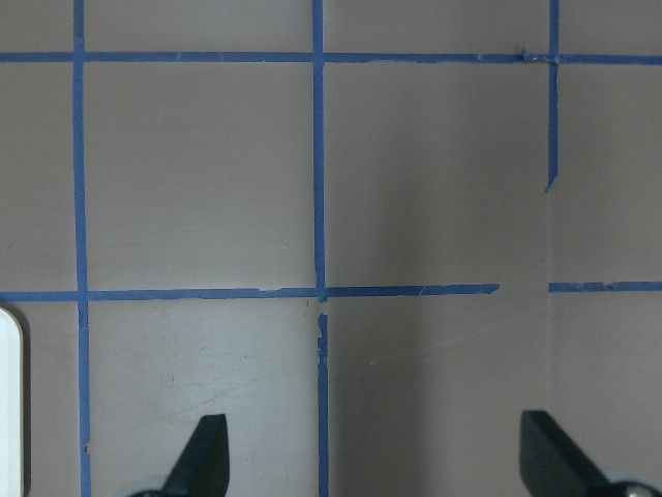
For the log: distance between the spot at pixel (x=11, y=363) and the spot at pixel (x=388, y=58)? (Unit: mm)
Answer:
around 488mm
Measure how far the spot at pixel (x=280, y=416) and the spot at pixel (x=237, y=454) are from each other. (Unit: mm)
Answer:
around 58mm
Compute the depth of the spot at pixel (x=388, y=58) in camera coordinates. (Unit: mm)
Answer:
around 492mm
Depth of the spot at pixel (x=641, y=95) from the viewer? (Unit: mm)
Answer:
around 504mm
